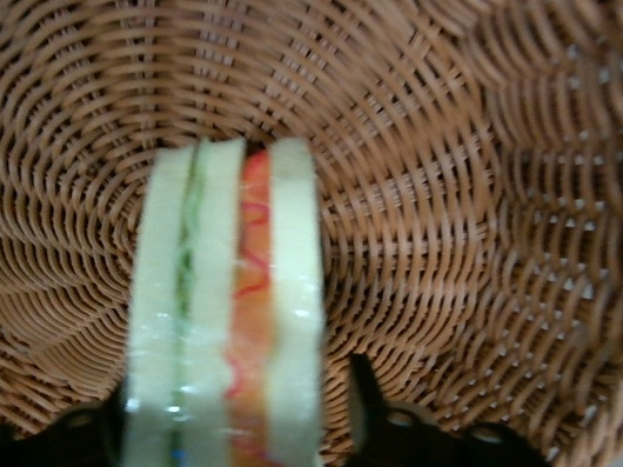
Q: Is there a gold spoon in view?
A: No, there is no gold spoon in view.
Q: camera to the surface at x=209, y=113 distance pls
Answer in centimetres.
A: 14.4
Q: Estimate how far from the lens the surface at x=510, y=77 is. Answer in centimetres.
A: 12.2
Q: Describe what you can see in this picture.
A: A sandwich with pale bread and green and orange-red fillings, in clear wrapping, is in a brown wicker basket, with dark gripper jaws at the bottom edge.
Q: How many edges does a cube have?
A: Twelve edges
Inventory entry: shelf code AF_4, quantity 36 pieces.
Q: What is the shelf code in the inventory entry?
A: The shelf code is AF_4.
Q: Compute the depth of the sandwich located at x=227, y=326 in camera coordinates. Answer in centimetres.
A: 12.8
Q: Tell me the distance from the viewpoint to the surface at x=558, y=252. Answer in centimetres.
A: 13.7
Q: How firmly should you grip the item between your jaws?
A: Grip it gently so that the soft bread isn't squashed.
